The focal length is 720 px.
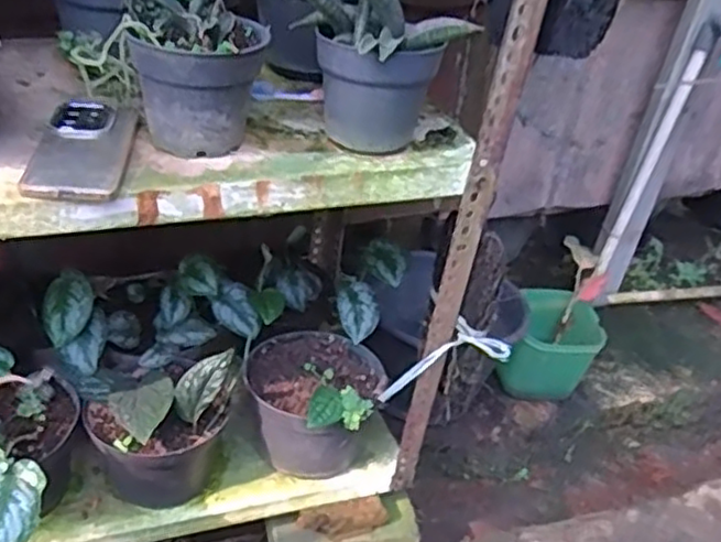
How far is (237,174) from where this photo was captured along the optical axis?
0.64 meters

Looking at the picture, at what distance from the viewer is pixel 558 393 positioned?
1371 mm

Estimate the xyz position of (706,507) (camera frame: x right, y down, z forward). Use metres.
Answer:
(0.559, 0.388, 1.195)

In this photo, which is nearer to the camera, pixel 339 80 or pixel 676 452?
pixel 339 80

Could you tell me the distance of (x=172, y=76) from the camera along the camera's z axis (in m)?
0.61

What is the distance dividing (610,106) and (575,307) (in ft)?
1.21

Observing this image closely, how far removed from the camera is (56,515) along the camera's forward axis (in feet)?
2.69

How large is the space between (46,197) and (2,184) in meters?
0.04

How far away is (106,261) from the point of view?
1.02m

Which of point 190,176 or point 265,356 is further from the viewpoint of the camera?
point 265,356

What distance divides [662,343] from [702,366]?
0.09m

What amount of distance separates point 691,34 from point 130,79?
3.216 feet

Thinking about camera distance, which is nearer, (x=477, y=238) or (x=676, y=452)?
(x=477, y=238)

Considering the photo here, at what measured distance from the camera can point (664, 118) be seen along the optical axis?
1.35m

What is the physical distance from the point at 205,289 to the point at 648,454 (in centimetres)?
104.2

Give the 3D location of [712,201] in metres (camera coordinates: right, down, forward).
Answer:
(0.841, -0.158, 1.862)

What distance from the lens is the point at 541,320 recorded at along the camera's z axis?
1.41 meters

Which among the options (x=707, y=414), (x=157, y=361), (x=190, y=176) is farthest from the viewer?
(x=707, y=414)

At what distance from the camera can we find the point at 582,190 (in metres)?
1.49

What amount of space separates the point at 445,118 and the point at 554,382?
28.42 inches

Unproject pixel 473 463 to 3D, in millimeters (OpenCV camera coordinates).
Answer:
(202, 347, 1286)

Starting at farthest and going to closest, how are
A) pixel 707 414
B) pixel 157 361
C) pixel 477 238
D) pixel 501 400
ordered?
pixel 707 414
pixel 501 400
pixel 157 361
pixel 477 238

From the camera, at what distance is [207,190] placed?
0.62 metres
